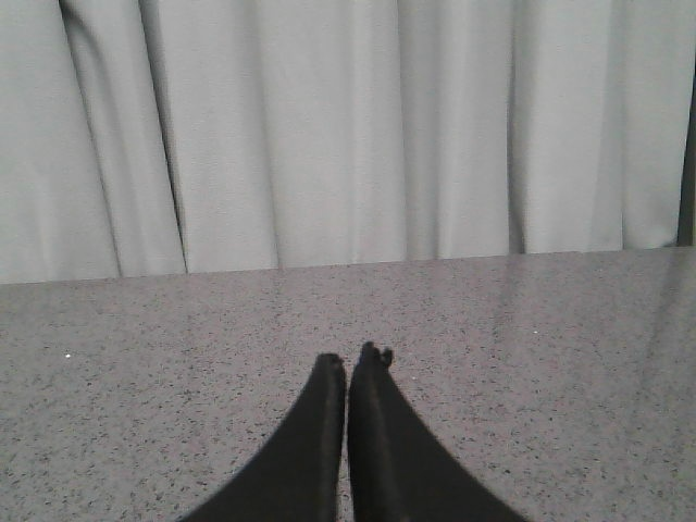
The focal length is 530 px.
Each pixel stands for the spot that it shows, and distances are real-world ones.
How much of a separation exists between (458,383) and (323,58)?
35.7cm

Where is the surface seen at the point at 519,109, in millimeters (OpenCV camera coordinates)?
(203, -155, 641)

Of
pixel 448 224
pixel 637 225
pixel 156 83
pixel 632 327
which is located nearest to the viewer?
pixel 632 327

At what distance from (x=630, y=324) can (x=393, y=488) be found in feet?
1.648

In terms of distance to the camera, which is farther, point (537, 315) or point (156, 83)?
point (156, 83)

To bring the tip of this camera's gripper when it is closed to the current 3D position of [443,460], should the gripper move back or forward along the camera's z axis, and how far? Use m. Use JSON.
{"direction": "back", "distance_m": 0.041}

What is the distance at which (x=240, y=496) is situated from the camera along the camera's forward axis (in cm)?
6.5

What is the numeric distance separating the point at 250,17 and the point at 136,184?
209mm

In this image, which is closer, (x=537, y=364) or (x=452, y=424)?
(x=452, y=424)

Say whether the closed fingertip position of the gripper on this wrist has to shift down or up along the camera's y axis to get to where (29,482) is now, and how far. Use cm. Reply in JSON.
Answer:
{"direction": "down", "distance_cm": 10.8}

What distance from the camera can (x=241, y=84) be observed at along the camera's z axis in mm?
555

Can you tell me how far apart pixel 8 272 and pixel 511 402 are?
0.530m

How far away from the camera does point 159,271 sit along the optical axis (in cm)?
60.8

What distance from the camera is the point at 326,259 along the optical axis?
64.2cm

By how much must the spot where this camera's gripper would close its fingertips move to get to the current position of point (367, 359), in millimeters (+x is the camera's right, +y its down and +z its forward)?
(4, -9, -7)

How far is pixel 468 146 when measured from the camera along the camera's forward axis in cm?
61.0

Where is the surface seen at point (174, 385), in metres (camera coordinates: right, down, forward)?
(-0.130, 0.109, 0.403)

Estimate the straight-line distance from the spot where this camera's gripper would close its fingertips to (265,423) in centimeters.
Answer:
26.8

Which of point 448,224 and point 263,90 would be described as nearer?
point 263,90

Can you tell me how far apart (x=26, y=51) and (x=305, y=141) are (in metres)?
0.278

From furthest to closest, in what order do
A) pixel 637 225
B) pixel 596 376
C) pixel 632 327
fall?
pixel 637 225
pixel 632 327
pixel 596 376

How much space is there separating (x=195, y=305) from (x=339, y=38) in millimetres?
309

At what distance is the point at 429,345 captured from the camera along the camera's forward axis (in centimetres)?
46.0

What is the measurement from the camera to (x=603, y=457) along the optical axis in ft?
1.087

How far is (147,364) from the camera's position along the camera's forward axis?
1.413 feet

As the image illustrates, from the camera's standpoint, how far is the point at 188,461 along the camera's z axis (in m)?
0.328

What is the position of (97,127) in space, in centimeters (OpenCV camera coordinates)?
(-25.7, -11.4, 55.2)
